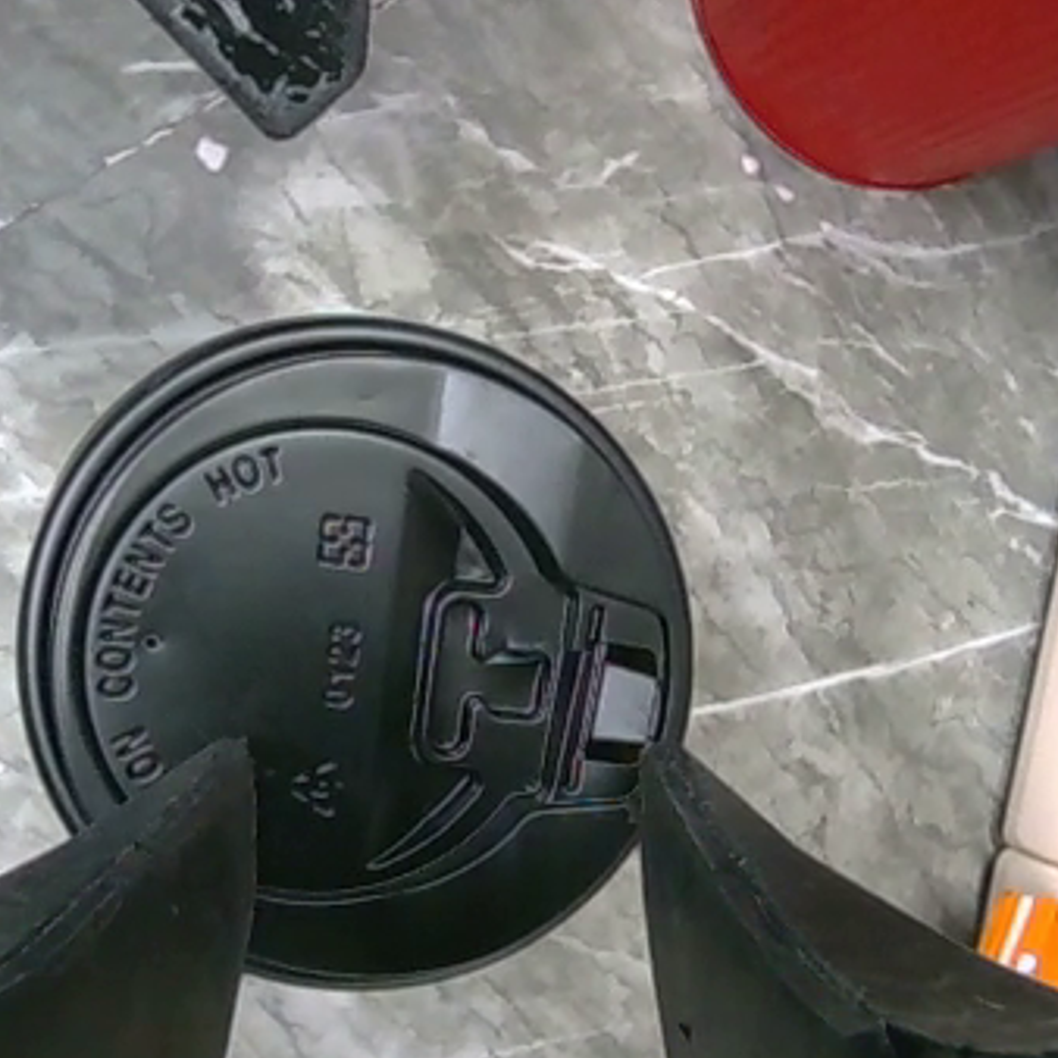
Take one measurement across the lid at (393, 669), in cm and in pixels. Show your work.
Actual size ~ 8.5 cm
Opposite edges: (91, 432), (626, 851)
Size in pixels = sqrt((626 - 91)**2 + (851 - 432)**2) = 680 px
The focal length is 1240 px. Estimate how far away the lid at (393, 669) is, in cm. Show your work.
Depth = focal length * actual size / size in pixels = 1240 * 8.5 / 680 = 15.5 cm
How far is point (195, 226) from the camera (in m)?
0.256
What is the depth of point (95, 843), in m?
0.108
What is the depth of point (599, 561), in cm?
15.8
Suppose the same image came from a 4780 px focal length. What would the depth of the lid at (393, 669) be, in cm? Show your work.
Depth = focal length * actual size / size in pixels = 4780 * 8.5 / 680 = 59.8 cm
